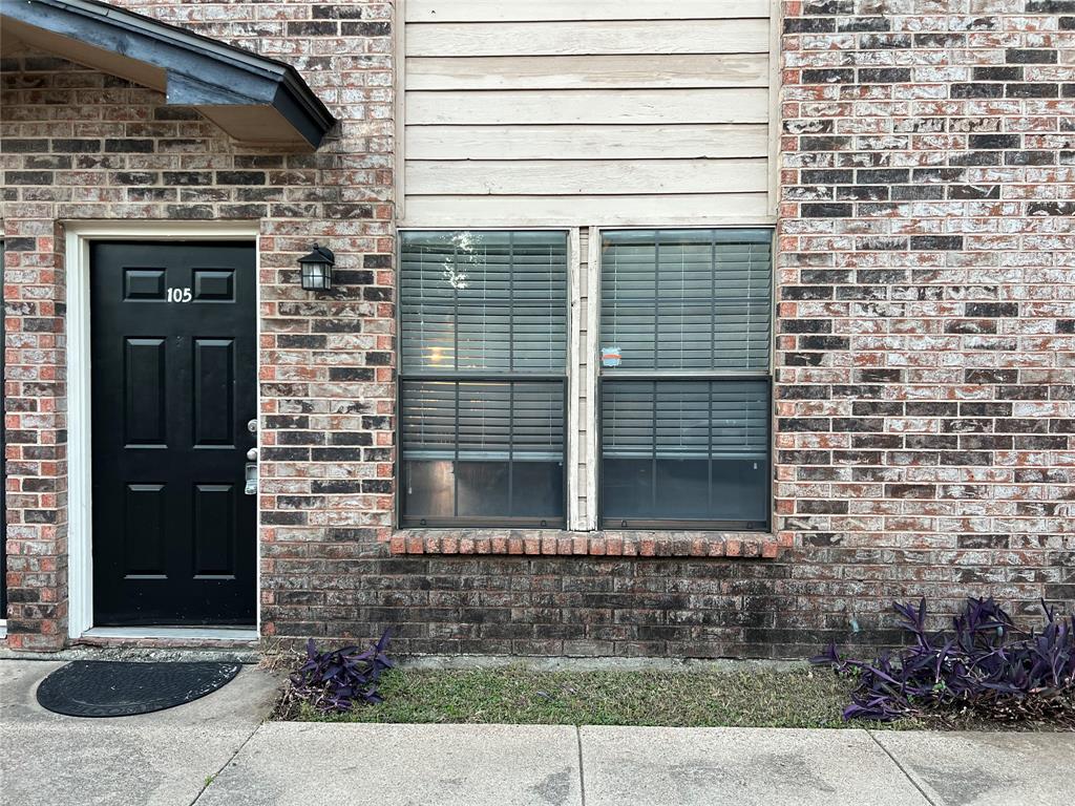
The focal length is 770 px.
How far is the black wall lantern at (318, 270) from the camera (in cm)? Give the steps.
Opposite edges: (316, 243), (316, 292)
Real span ≈ 25.4 cm
Span in the image = 292 - 243 = 49 px
Distance = focal length · real span / span in the image = 770 · 25.4 / 49 = 399.1 cm
